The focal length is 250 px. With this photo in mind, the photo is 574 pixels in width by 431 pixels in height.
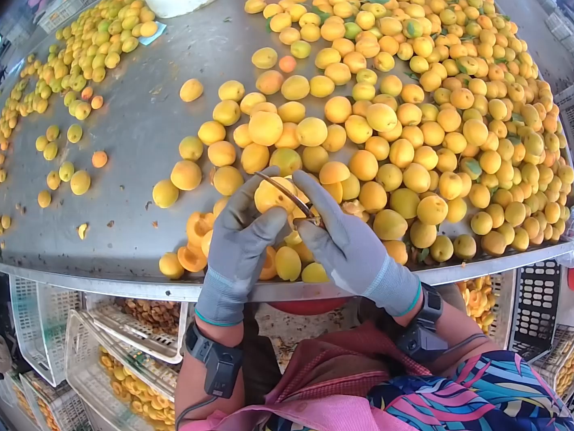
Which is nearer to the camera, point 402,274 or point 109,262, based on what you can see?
point 402,274

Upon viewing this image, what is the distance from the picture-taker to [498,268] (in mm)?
321

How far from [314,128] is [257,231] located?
18.2cm

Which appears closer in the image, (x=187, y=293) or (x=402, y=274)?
(x=402, y=274)

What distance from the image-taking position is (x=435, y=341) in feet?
0.695

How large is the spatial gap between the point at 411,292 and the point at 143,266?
0.416 m

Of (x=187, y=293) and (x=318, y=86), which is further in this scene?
(x=318, y=86)

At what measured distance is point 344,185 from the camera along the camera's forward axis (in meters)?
0.347

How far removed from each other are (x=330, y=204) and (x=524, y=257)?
436 millimetres

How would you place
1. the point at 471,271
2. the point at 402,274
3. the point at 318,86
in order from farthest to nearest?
the point at 318,86
the point at 471,271
the point at 402,274

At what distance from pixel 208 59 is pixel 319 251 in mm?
459

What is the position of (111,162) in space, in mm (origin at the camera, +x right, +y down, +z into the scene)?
(-360, -108, 405)

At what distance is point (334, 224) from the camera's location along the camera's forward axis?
0.782ft

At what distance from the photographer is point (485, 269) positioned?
12.59 inches

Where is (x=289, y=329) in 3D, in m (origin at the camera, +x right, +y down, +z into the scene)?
(0.000, 0.362, 0.739)

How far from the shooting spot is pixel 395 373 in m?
0.304

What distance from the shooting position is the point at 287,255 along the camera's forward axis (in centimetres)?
32.3

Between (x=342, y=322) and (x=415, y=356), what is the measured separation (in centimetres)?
55.7

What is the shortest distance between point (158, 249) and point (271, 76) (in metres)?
0.350

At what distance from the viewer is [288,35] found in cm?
41.0

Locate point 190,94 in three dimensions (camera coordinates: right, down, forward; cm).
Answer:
(-18.1, -21.9, 39.2)

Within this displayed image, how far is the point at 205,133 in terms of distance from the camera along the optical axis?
37.3 cm

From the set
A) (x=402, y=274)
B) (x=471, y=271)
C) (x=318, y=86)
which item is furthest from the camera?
(x=318, y=86)
